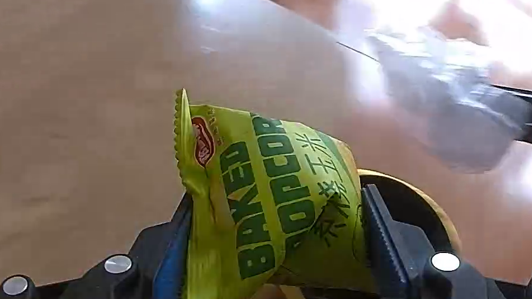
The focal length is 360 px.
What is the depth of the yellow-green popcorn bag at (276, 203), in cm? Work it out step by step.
Physical span ≈ 5.0 cm
Opposite edges: (193, 208), (360, 200)
Apparent span = √((360 - 193)² + (208 - 200)²) = 167 px
Depth = focal length · physical span / apparent span = 360 · 5.0 / 167 = 10.8 cm
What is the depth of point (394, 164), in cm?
27.2
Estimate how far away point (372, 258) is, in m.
0.090
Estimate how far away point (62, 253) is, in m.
0.177
